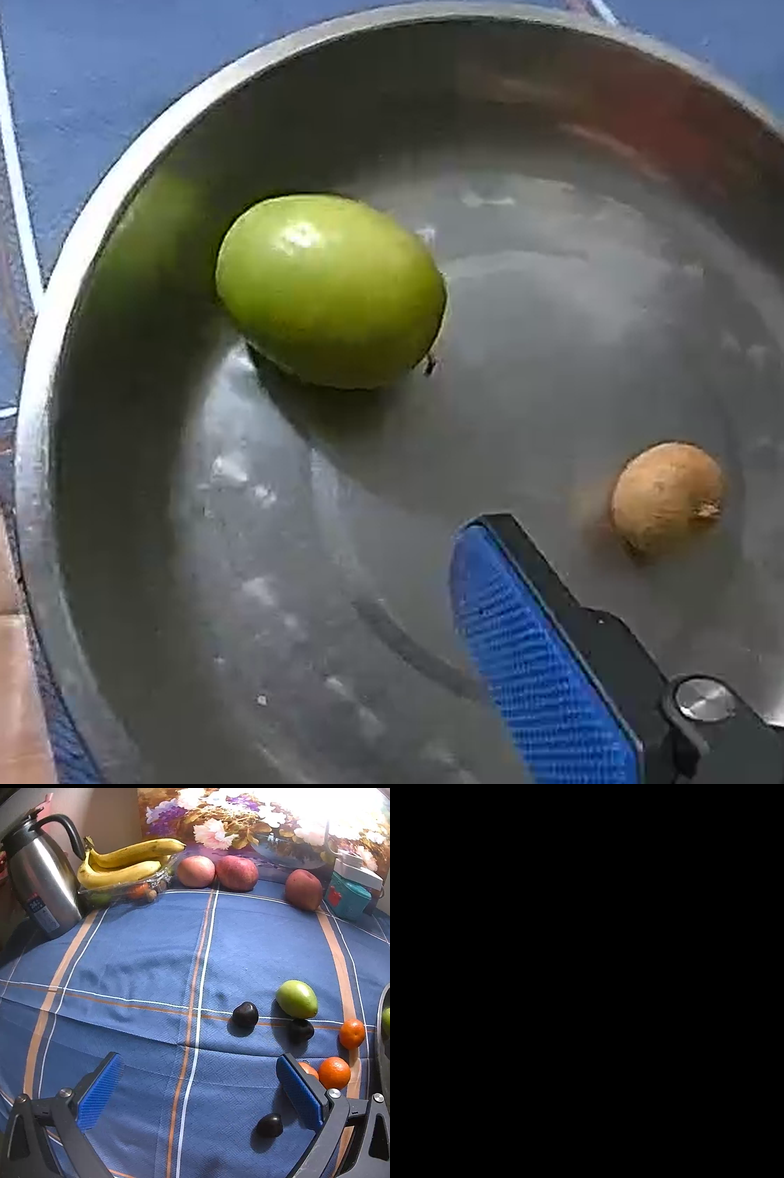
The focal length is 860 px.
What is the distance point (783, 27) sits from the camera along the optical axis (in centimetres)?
29.6

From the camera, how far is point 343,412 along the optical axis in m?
0.199

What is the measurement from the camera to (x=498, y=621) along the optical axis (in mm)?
108

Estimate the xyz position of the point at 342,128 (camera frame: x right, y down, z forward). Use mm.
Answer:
(-11, -67, 211)

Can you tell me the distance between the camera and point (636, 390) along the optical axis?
21.9 centimetres

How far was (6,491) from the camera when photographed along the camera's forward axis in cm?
17.3

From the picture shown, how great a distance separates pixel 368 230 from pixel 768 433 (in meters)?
0.126

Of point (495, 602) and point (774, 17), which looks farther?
point (774, 17)

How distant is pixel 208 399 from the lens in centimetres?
19.1

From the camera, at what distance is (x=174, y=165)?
0.591 feet

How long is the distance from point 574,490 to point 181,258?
0.355ft

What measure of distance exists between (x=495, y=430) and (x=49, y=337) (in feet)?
0.346

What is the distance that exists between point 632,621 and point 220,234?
134 millimetres

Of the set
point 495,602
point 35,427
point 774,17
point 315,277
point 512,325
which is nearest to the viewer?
point 495,602

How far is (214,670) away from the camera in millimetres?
168

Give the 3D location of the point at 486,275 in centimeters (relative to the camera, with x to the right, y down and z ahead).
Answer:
(2.5, -2.9, 22.2)

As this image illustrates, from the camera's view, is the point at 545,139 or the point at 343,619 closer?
the point at 343,619

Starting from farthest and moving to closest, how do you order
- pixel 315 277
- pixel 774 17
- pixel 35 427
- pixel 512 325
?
pixel 774 17
pixel 512 325
pixel 315 277
pixel 35 427

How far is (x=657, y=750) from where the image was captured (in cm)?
7.8

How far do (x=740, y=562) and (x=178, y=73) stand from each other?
0.201 m

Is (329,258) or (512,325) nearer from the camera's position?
(329,258)

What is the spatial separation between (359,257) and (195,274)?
0.040m

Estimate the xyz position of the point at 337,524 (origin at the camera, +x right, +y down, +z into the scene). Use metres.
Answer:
(-0.012, 0.029, 0.189)
